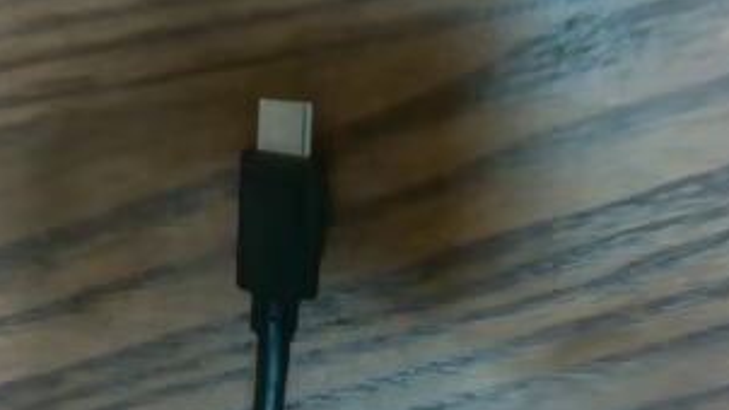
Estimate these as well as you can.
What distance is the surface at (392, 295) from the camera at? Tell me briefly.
From the viewpoint of this photo, the surface at (392, 295) is 11.5 cm away.
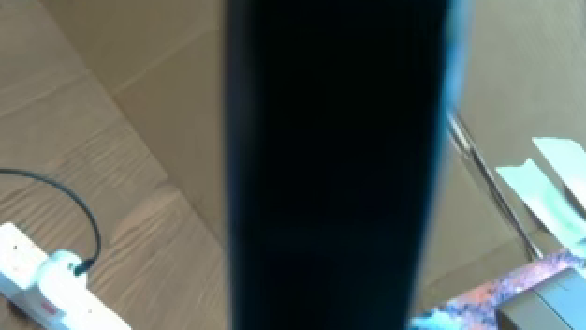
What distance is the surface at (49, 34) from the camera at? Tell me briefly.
From the viewpoint of this photo, the surface at (49, 34) is 92.4 cm away.
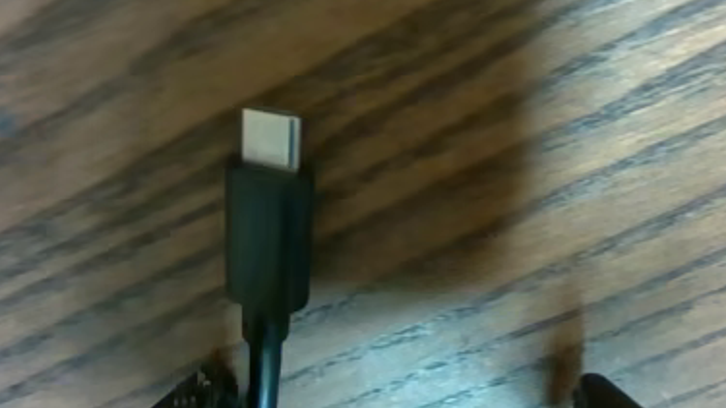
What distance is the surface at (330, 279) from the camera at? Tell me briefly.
From the viewpoint of this photo, the surface at (330, 279) is 9.3 cm away.
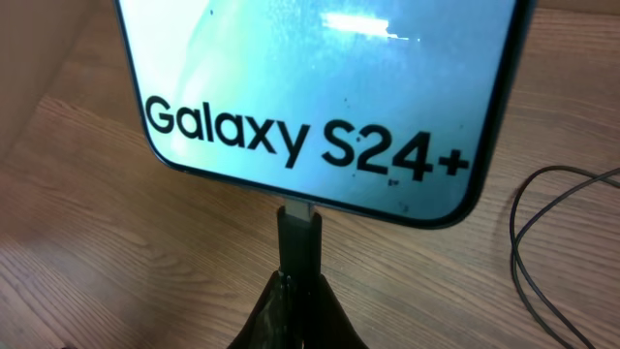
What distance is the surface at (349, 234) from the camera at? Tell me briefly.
From the viewpoint of this photo, the surface at (349, 234) is 42.5 cm away.
